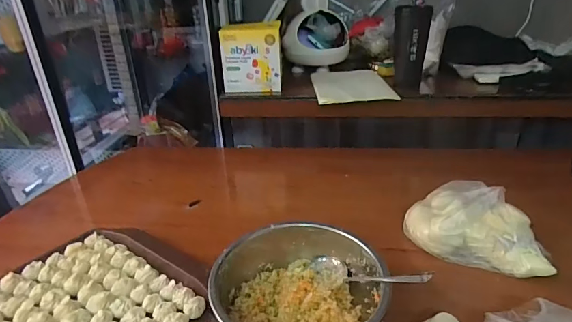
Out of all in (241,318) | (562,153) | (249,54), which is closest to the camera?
(241,318)

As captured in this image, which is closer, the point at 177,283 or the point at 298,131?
the point at 177,283

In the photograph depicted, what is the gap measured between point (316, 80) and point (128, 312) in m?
0.766

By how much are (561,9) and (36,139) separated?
1714 millimetres

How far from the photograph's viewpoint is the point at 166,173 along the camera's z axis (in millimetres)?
831

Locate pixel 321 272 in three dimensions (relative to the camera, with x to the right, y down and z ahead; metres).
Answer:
(0.044, 0.141, 0.483)

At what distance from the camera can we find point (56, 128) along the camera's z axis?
1035 millimetres

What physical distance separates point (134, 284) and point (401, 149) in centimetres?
71.4

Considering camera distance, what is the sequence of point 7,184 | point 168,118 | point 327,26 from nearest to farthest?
point 327,26
point 168,118
point 7,184

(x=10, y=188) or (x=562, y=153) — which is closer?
(x=562, y=153)

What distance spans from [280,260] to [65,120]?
2.852ft

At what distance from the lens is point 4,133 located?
1168 mm

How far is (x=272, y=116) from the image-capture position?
101.1 centimetres

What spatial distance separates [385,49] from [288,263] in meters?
0.771

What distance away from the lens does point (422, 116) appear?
958mm

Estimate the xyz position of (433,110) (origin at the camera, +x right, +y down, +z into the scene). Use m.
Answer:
(0.364, -0.124, 0.946)

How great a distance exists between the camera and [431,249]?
545 millimetres

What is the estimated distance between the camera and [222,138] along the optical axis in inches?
39.84

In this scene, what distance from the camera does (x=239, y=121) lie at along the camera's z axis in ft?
3.313

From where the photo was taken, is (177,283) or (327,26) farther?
(327,26)

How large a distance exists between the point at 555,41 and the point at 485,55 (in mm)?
312

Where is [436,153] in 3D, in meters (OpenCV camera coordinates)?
(0.343, -0.016, 0.871)

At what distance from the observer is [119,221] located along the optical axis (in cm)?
82.1
